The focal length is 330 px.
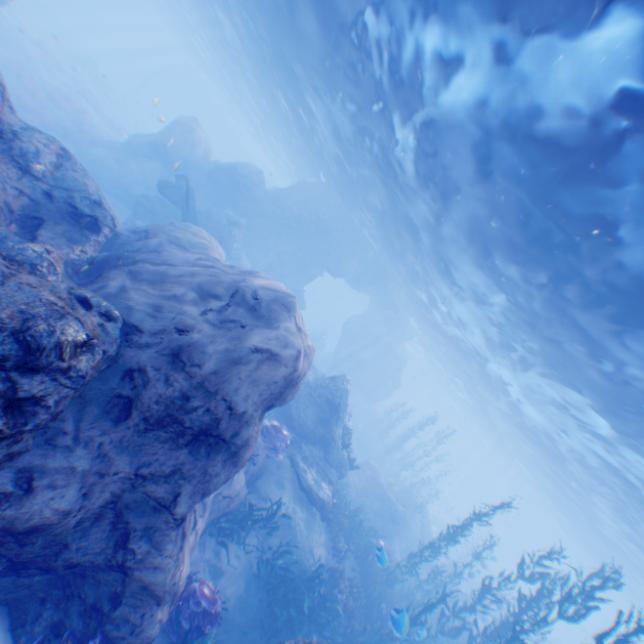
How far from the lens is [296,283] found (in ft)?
102

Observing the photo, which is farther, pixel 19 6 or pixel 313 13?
pixel 19 6

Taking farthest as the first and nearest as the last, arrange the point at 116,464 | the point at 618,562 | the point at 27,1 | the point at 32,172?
the point at 27,1 > the point at 618,562 > the point at 32,172 > the point at 116,464

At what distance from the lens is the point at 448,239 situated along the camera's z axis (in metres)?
15.6

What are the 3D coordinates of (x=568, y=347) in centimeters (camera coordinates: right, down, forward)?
(965, 100, 1277)

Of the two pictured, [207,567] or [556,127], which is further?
[207,567]

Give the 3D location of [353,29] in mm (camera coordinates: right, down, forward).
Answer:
(1092, -10096, 11340)

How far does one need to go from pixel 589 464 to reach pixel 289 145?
114 ft

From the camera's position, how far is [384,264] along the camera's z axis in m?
30.8

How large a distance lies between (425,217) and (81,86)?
35262mm

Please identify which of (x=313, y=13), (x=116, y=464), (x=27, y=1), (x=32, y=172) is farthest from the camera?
(x=27, y=1)

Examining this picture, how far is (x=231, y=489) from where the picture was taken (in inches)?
350

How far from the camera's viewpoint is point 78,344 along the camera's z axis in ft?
12.3

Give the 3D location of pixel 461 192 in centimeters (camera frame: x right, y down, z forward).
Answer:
(518, -480, 1220)

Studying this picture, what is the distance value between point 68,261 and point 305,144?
81.3ft

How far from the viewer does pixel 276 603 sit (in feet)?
31.5

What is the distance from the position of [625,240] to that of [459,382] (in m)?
31.9

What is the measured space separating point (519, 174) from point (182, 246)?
9973 millimetres

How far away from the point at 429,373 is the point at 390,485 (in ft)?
103

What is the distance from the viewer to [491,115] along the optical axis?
8.64 meters

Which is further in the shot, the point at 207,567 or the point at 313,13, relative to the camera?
the point at 313,13

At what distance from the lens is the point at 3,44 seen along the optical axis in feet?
73.4

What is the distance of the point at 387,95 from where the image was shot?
480 inches
